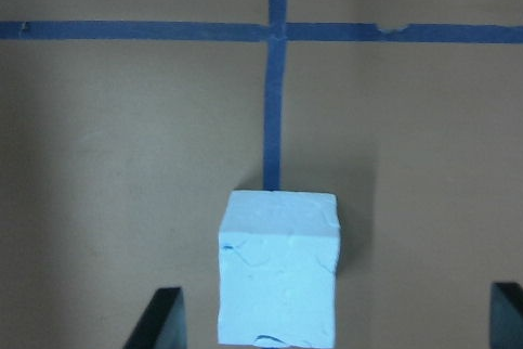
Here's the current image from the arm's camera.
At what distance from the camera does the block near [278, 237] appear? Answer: Looking through the camera, the block near [278, 237] is about 24.0 centimetres away.
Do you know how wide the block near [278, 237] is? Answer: Measured across, the block near [278, 237] comes to 5.5 centimetres.
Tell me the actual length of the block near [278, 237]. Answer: The longest visible dimension of the block near [278, 237] is 8.2 centimetres.
